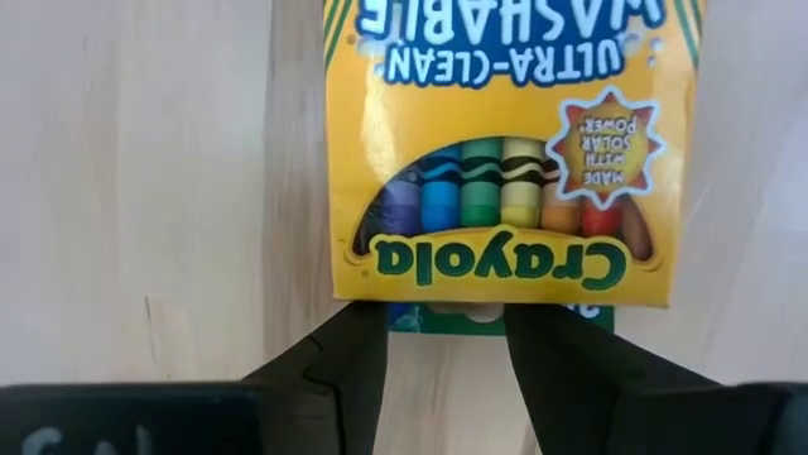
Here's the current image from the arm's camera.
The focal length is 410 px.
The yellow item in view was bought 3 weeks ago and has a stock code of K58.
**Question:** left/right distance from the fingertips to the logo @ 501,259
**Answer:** right 0.9 centimeters

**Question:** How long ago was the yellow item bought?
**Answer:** It was bought 3 weeks ago.

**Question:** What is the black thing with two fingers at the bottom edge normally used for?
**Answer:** It is used for grasping and picking up objects.

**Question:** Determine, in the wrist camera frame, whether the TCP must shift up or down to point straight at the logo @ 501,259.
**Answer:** up

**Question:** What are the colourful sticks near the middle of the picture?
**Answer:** Crayons

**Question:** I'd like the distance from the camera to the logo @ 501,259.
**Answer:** 8.2 centimeters

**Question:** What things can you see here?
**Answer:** Crayon box, another box beneath it, black gripper, wooden surface

